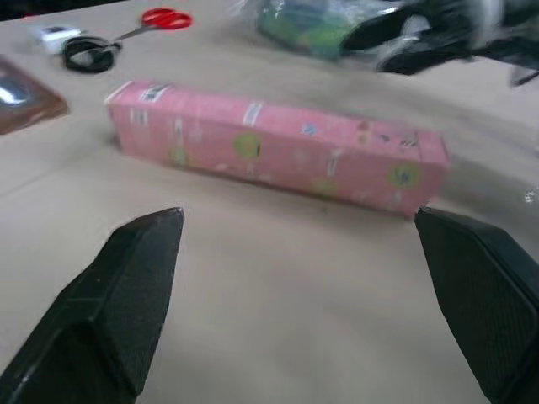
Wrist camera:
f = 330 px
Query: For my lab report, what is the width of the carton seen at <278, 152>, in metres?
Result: 0.065 metres.
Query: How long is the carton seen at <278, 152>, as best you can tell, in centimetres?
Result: 26.6 centimetres.
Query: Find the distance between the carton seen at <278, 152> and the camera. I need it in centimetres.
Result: 25.5 centimetres.
